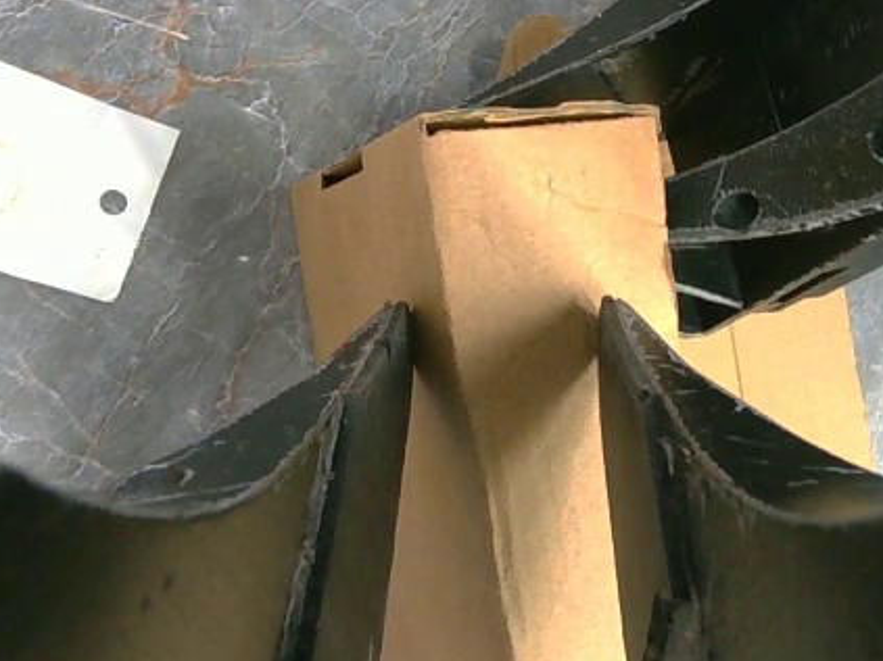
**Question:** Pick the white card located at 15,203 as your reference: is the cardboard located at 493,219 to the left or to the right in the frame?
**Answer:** right

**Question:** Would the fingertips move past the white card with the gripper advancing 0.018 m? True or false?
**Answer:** False.

